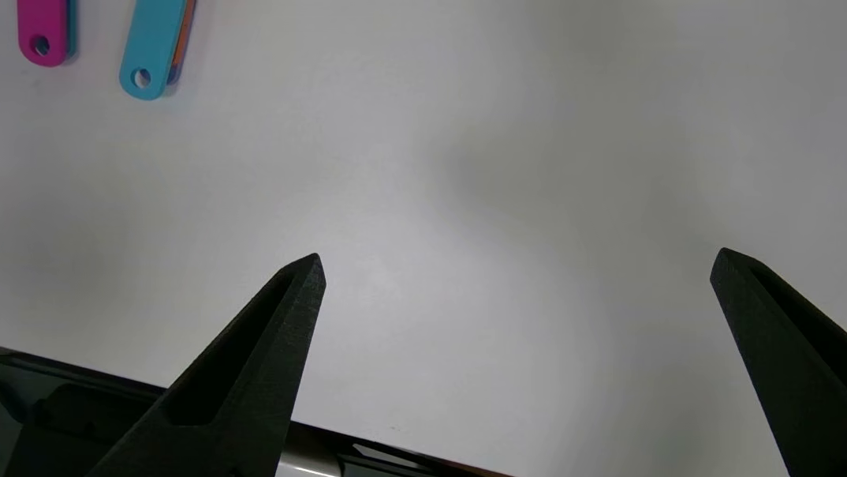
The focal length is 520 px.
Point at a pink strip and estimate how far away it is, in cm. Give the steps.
Pixel: (46, 42)
Endpoints: (18, 33), (67, 33)
Apparent size = 67 − 18 = 49 px
True size ≈ 2.1 cm
Depth = focal length × true size / apparent size = 520 × 2.1 / 49 = 22.3 cm
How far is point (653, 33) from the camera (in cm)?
25.8
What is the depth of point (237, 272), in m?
0.275
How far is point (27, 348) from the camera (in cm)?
27.9
